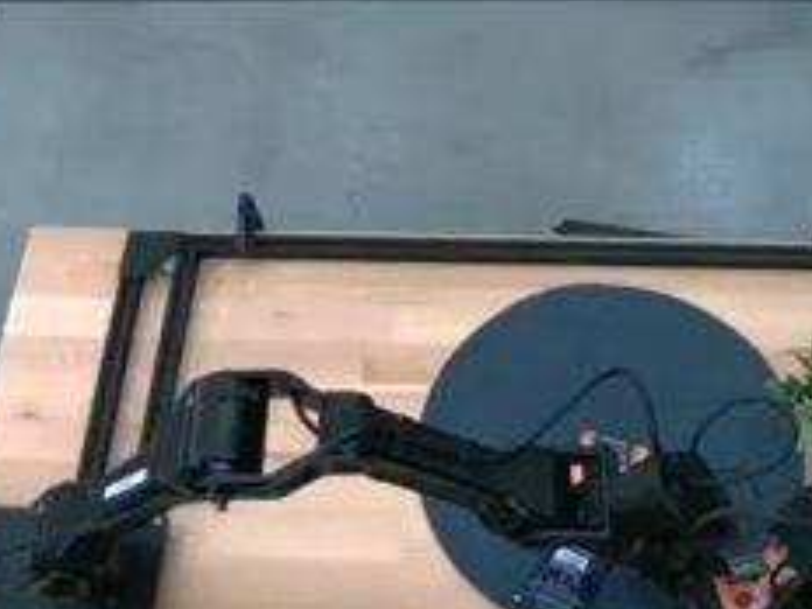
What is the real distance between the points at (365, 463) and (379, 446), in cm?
1.8
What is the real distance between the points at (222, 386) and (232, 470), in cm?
5.9
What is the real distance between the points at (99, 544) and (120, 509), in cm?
8.0
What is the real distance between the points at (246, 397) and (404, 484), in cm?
12.8
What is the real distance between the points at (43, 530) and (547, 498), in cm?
42.4
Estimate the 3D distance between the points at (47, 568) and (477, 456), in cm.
37.9
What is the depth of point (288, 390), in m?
0.786
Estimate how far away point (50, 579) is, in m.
0.917
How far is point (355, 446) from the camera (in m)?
0.757
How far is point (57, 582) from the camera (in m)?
0.927
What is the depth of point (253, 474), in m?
0.758
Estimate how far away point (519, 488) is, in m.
0.861
